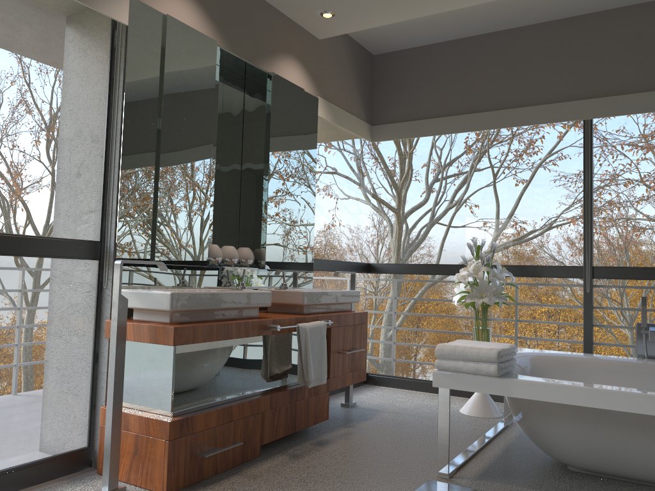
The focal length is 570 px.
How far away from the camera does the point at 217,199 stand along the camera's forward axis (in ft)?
12.1

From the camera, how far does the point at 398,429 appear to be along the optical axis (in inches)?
141

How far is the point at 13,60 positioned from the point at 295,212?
254cm

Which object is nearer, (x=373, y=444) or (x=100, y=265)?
(x=100, y=265)

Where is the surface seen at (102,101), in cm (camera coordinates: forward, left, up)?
(693, 275, 169)

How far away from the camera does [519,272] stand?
4.45 meters

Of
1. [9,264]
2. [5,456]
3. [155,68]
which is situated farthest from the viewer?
[5,456]

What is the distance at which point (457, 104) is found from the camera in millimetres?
4785

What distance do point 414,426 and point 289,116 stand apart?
2.25 metres

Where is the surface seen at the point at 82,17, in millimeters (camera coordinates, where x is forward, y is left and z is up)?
(7065, 3055, 2769)

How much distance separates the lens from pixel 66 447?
5724mm

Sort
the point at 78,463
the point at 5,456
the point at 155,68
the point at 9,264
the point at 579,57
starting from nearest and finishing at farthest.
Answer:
the point at 78,463 → the point at 155,68 → the point at 9,264 → the point at 579,57 → the point at 5,456

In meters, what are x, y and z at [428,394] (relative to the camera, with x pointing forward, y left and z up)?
(4.71, -0.84, -1.28)

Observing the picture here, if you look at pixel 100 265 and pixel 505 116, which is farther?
pixel 505 116

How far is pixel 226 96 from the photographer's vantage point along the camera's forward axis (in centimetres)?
377

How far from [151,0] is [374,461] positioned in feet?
8.72

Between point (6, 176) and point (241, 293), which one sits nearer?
point (241, 293)

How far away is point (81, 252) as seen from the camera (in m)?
2.67

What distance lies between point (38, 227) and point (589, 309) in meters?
4.16

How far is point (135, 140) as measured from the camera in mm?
2847

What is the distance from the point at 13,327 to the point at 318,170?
4.05 m

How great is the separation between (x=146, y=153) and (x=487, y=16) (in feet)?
9.62

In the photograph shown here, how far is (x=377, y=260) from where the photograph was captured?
4461cm
